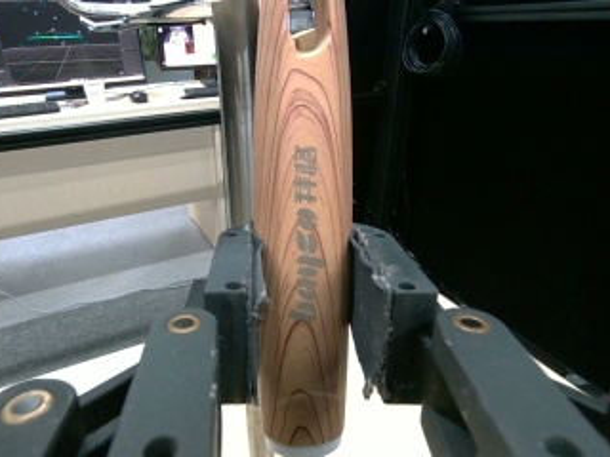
Input: how about the surface at <561, 219>, is it farther than 1.5 ft from the camera
Output: yep
Input: For this image, determine the depth of the surface at <23, 90>. A rough figure will do.
Output: The camera is 5 ft from the surface at <23, 90>.
Input: For this photo, is the surface at <2, 105> or the surface at <597, 107> closer to the camera?
Output: The surface at <597, 107> is closest.
Input: How much distance separates the camera from the surface at <473, 134>? A rough figure will do.
Output: It's about 4 ft away.
Input: What's the camera depth reading for the surface at <378, 84>? A rough figure will do.
Output: I'd say 5 ft.
Input: How far is it from the surface at <378, 84> over to the surface at <134, 244>? A rough figure will do.
Output: About 5 ft apart.
